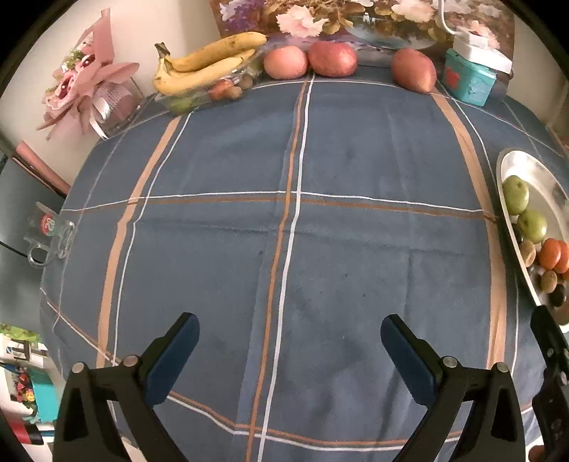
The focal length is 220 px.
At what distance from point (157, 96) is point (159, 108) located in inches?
3.99

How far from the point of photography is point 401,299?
0.499 feet

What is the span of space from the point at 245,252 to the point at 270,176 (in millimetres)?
82

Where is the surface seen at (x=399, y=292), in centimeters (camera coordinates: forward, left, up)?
(15.4, -8.8, -3.4)

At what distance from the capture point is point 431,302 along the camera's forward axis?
0.146 meters

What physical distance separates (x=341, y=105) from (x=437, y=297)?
0.249 m

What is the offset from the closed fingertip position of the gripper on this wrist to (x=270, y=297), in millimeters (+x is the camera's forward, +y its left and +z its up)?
(42, 14, -4)

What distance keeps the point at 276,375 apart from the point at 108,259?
26.6 centimetres

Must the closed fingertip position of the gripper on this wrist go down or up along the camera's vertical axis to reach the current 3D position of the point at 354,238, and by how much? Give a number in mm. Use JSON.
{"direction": "up", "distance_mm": 44}

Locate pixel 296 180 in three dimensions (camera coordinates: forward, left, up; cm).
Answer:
(20.5, -0.8, 6.8)

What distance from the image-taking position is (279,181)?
20.8cm

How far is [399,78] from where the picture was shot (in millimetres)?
222

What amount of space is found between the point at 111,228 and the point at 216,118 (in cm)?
22.8

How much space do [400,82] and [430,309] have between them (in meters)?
0.322

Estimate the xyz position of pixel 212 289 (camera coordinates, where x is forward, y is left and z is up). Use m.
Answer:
(0.184, 0.067, -0.036)

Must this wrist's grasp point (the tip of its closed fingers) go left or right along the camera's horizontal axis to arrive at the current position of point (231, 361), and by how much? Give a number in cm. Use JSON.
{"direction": "left", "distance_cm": 4.6}

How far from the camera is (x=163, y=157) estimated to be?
10.57 inches

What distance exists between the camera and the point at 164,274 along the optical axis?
19.9cm

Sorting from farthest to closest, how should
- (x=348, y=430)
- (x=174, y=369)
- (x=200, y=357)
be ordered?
(x=200, y=357) → (x=348, y=430) → (x=174, y=369)

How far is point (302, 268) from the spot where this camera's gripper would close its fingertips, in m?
0.051

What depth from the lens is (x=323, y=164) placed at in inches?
8.13

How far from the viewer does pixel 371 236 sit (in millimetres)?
174

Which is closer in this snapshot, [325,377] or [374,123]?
[325,377]

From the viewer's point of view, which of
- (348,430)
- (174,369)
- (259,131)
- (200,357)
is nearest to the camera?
(174,369)

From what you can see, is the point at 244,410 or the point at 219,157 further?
the point at 219,157

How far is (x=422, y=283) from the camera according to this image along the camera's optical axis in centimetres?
15.2

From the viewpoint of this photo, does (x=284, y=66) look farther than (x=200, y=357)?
Yes
